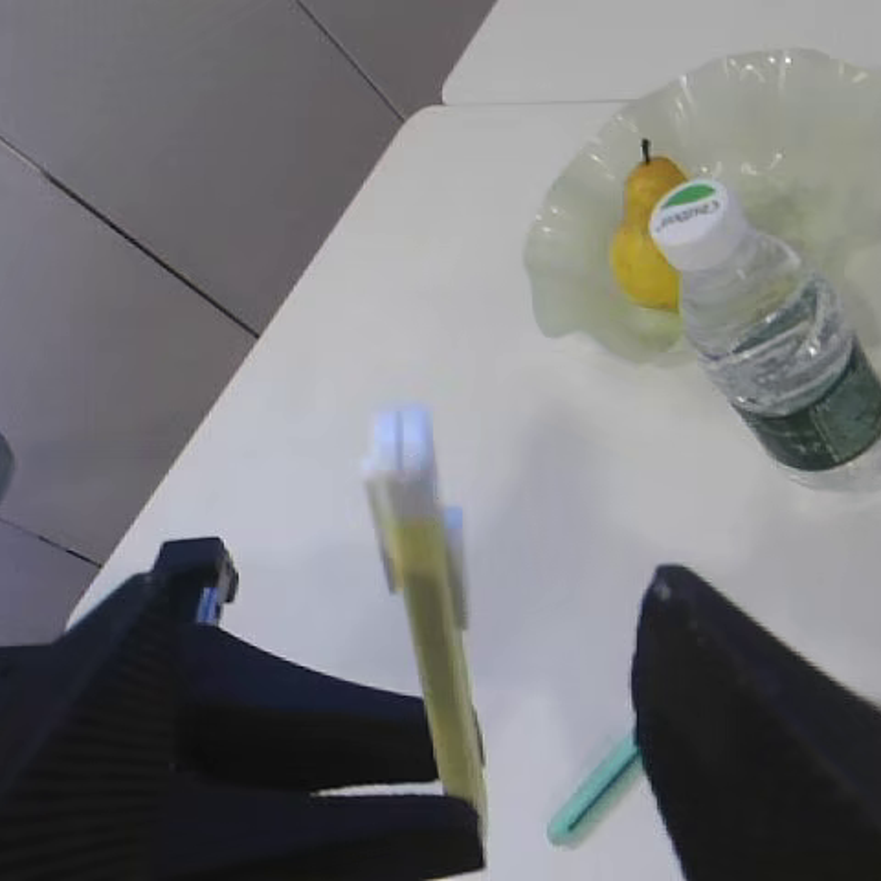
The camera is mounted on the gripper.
- the pear distance from fingertips: 17.2 in
